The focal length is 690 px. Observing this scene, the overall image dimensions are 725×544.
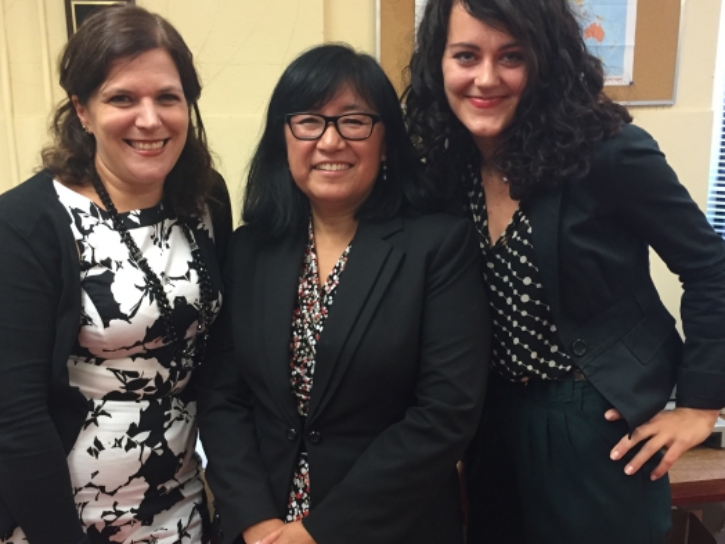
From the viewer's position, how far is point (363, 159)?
1.21 meters

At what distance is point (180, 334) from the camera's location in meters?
1.19

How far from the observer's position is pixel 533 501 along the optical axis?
4.08 ft

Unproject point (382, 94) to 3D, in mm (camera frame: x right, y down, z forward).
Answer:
(35, -314, 1231)

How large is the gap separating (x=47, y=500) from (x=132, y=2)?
1.41 metres

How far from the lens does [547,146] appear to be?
1.15 m

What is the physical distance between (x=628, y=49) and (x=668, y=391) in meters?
1.41

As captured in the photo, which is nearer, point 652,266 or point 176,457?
point 176,457

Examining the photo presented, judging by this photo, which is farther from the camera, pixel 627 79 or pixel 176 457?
pixel 627 79

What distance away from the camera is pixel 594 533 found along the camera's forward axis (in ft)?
3.90

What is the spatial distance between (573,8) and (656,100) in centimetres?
121

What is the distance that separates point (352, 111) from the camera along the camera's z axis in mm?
1202

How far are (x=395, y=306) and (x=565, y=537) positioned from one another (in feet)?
1.68

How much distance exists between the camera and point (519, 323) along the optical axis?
1.22 m

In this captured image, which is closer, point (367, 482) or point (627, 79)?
point (367, 482)

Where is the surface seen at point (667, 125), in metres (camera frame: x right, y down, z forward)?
(1.01, -0.49, 2.33)

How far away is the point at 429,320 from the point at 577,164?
0.35 m

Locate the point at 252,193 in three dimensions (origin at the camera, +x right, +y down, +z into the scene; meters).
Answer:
(-0.21, -0.15, 1.34)

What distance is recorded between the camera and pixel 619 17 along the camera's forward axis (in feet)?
7.30

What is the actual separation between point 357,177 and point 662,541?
83 cm

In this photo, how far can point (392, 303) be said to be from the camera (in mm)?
1165
